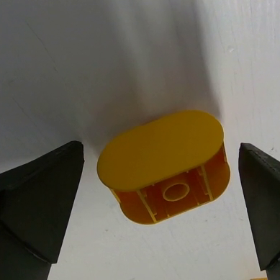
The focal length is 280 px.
To pick up the orange rounded lego near (164, 165), how wide is it across (cm)?
=> ~5.5 centimeters
